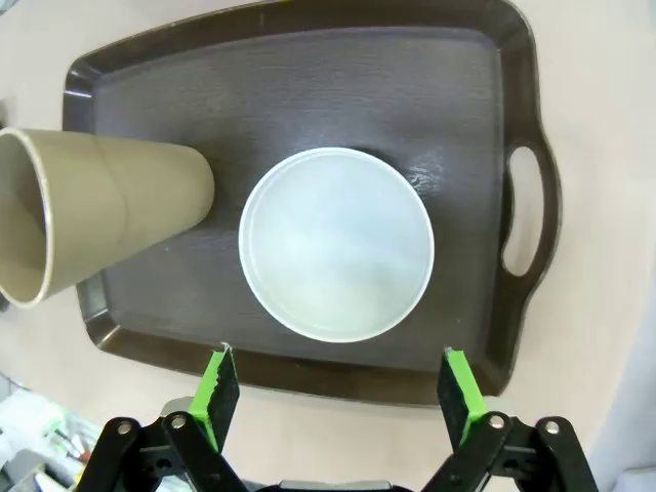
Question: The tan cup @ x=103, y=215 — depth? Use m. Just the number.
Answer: 0.151

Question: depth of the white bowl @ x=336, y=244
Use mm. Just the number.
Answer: 259

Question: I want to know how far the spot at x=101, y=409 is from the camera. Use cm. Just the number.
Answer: 39.0

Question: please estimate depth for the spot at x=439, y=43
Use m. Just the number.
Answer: 0.210

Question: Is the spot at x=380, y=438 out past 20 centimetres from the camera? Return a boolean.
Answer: True

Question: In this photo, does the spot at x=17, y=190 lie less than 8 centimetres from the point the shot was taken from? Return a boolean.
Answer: False

